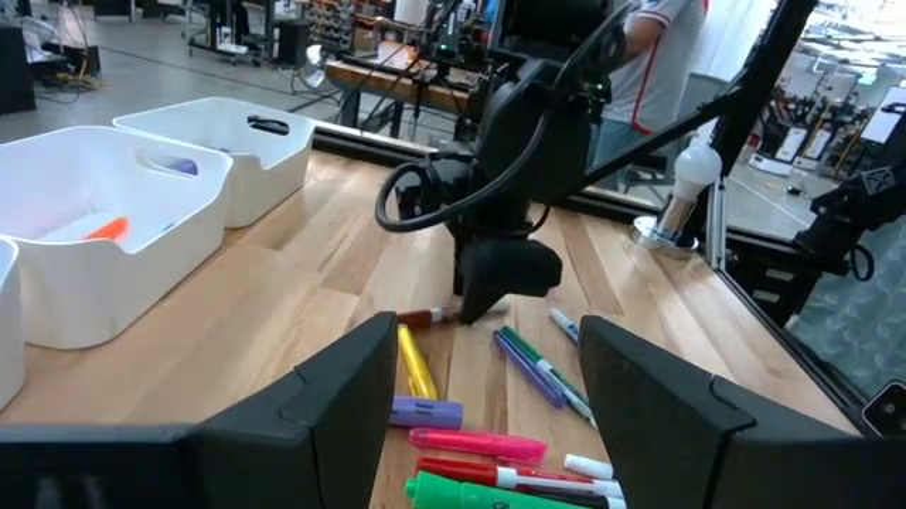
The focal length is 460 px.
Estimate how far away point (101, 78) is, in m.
3.61
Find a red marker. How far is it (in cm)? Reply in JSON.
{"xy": [504, 478], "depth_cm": 26.3}
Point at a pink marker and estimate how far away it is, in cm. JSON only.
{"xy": [514, 450], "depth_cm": 28.5}
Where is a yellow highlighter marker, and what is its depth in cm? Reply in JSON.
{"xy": [422, 389], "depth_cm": 31.5}
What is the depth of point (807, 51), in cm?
380.2
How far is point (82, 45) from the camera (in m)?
3.50
